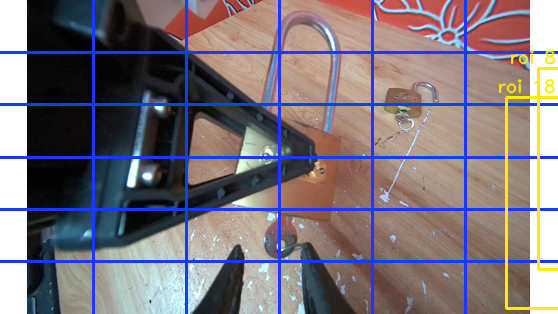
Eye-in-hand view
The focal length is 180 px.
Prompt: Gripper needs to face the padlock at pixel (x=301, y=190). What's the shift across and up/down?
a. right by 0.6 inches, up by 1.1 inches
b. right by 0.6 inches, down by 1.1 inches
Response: a. right by 0.6 inches, up by 1.1 inches

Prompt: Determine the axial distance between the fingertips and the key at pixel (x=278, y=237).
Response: 0.2 inches

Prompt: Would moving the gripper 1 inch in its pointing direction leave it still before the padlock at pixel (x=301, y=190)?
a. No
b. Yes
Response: a. No

